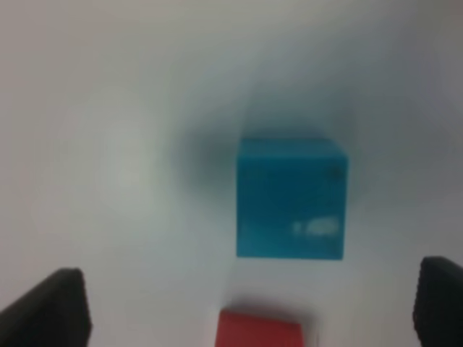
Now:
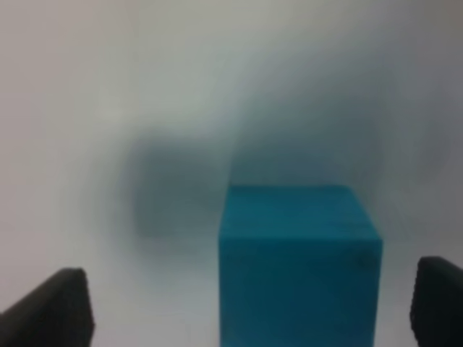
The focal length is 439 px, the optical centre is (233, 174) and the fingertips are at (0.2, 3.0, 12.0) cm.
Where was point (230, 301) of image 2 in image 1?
[244, 205]
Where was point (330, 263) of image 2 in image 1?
[312, 177]
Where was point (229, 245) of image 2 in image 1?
[244, 164]
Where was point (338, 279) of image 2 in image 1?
[318, 188]
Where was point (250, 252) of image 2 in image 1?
[257, 169]
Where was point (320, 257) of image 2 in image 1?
[305, 173]
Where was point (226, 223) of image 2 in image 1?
[242, 152]
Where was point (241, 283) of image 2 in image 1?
[251, 191]
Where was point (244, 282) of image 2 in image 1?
[254, 191]
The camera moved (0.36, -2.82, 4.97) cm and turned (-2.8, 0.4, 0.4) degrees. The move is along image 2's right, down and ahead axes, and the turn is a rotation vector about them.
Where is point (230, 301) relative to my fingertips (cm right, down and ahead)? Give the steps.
Same point in image 1: (244, 205)
Lens distortion: small
Without the rotation = (244, 205) rotated by (2.8, -0.4, -0.4) degrees = (241, 183)
Parallax in y = 183 − 301 = -118 px
Pixels from centre = 183 − 174 = 9 px
Depth = (focal length × move down − pixels from centre × move ahead) / parallax = (439 × (-2.82) − 9 × 4.97) / (-118) = (-1237.98 − 44.73) / (-118) = -1282.71 / (-118) = 10.9 cm
Right of the camera = (x − centre x) × depth / focal length = (230 − 233) × 10.9 / 439 = -0.1 cm
Down from the camera = (y − centre y) × depth / focal length = (301 − 174) × 10.9 / 439 = 3.2 cm
Offset = (right, down, depth) − fingertips = (-0.1, 3.2, 10.9) − (0.2, 3.0, 12.0) = (-0.3, 0.2, -1.1) cm
If I closed now, would that point be between the fingertips? yes
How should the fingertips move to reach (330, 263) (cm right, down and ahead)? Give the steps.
Same point in image 1: (312, 177)
Lens distortion: small
Without the rotation = (312, 177) rotated by (2.8, -0.4, -0.4) degrees = (309, 155)
Parallax in y = 155 − 263 = -108 px
Pixels from centre = 155 − 174 = -19 px
Depth = (focal length × move down − pixels from centre × move ahead) / parallax = (439 × (-2.82) − (-19) × 4.97) / (-108) = (-1237.98 − (-94.43)) / (-108) = -1143.55 / (-108) = 10.6 cm
Right of the camera = (x − centre x) × depth / focal length = (330 − 233) × 10.6 / 439 = 2.3 cm
Down from the camera = (y − centre y) × depth / focal length = (263 − 174) × 10.6 / 439 = 2.1 cm
Offset = (right, down, depth) − fingertips = (2.3, 2.1, 10.6) − (0.2, 3.0, 12.0) = (2.1, -0.9, -1.4) cm
If I closed now, would that point be between the fingertips? maybe
